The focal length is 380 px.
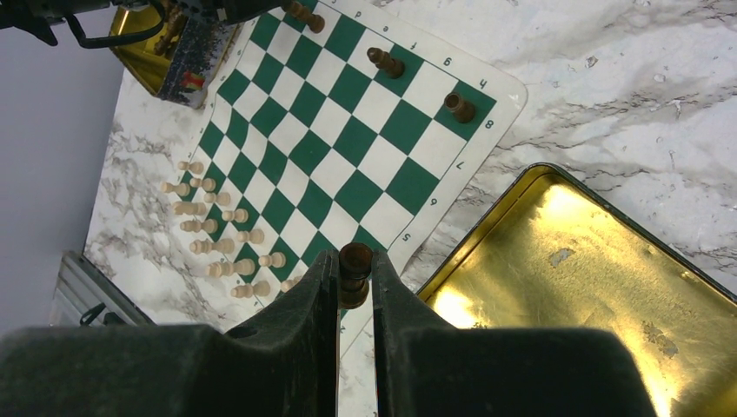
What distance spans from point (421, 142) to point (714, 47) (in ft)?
0.629

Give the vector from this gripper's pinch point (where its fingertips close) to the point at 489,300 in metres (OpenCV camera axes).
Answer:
(0.094, 0.048, 0.131)

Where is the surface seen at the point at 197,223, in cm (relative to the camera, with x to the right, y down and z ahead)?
(-19.9, 1.5, 43.3)

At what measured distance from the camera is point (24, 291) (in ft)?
2.102

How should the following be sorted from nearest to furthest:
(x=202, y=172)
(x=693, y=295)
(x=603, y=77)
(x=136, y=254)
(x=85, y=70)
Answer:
(x=693, y=295), (x=603, y=77), (x=202, y=172), (x=136, y=254), (x=85, y=70)

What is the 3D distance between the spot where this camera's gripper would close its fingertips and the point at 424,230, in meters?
0.170

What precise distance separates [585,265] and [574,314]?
1.34 inches

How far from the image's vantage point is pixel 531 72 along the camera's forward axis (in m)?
0.276

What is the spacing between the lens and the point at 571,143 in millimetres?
260

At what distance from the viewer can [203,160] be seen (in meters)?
0.471

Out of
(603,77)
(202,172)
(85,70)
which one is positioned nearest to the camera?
(603,77)

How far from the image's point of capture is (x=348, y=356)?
0.347m

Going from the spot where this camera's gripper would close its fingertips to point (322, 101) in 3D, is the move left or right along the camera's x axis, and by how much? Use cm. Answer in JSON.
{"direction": "left", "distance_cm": 4.2}

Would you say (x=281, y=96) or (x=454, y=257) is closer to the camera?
(x=454, y=257)

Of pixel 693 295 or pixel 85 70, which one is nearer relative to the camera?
pixel 693 295

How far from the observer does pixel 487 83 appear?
291mm

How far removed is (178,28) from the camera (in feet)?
1.630

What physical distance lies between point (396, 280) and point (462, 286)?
19.6 cm

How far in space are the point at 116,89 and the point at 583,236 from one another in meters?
0.736

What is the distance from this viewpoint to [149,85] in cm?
47.8

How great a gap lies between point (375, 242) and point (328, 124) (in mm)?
127

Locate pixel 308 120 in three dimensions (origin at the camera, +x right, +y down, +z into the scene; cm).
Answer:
(-6.3, -9.2, 38.3)

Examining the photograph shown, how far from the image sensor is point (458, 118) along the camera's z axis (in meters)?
0.291

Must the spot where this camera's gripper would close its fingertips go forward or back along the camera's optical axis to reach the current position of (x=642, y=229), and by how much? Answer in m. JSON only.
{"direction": "forward", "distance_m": 0.047}

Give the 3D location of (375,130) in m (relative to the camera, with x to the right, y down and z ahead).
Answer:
(0.005, -0.072, 0.342)

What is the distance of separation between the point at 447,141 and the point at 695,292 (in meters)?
0.187

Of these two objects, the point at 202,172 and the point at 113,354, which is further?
the point at 202,172
